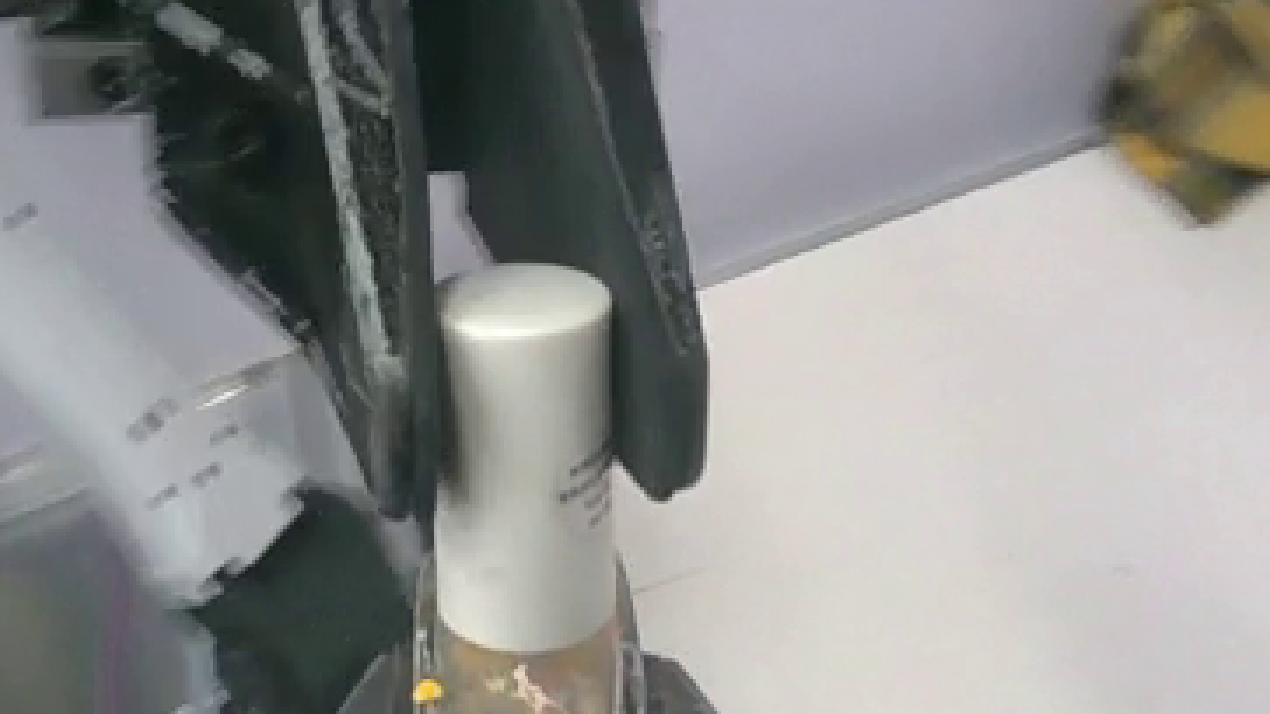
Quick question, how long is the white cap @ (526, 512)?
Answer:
Approximately 3.3 centimeters.
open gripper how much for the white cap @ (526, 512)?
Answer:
Around 1.3 centimeters, I'd say.
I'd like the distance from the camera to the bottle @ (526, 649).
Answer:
12.0 centimeters, roughly.
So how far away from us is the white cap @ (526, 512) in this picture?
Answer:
About 11.5 centimeters from the camera.
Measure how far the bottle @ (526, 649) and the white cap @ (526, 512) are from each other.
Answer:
It comes to 1.3 centimeters.
